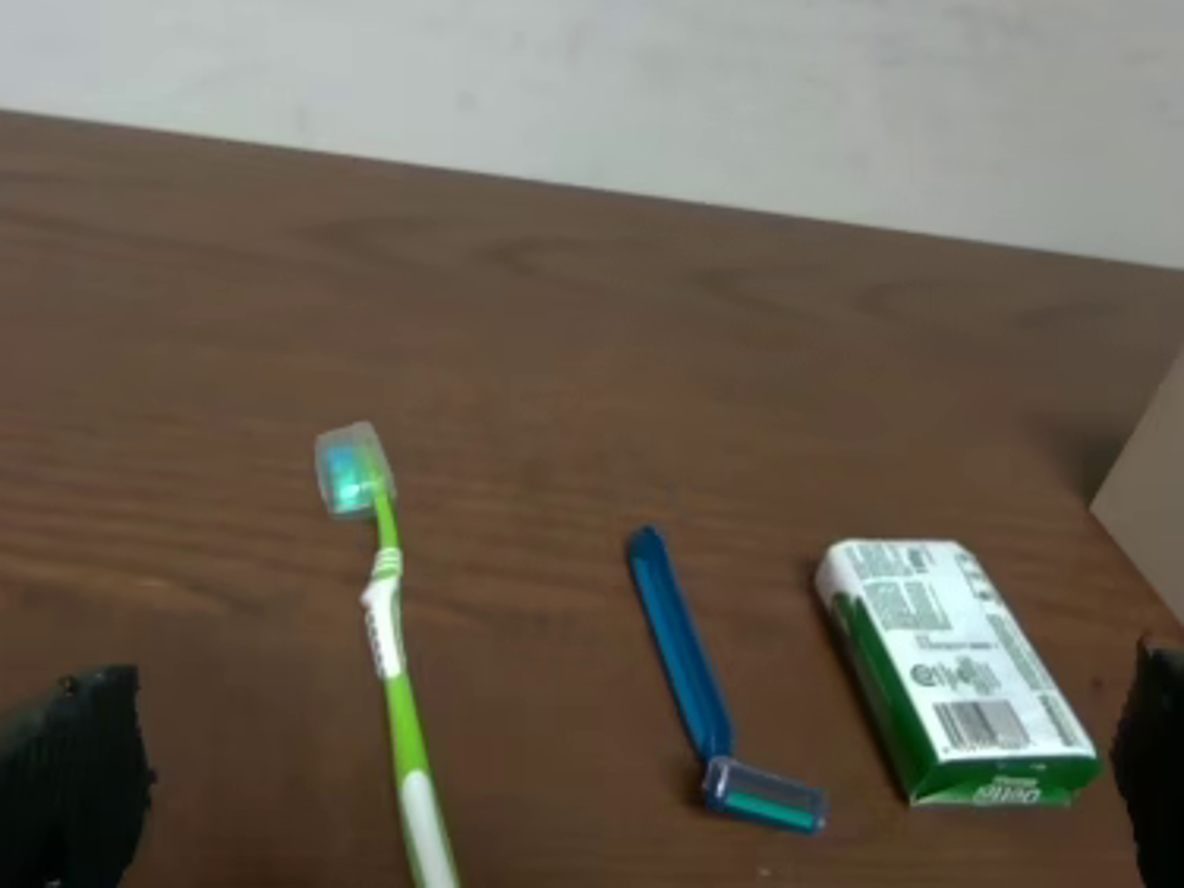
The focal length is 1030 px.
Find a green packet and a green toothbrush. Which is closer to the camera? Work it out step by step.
Green packet: at (971, 713), depth: about 29.2 cm
Green toothbrush: at (357, 483), depth: about 34.5 cm
Depths: 29.2 < 34.5
Closer to the camera: green packet
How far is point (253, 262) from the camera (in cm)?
47.2
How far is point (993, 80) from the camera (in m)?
0.613
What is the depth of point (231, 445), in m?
0.364
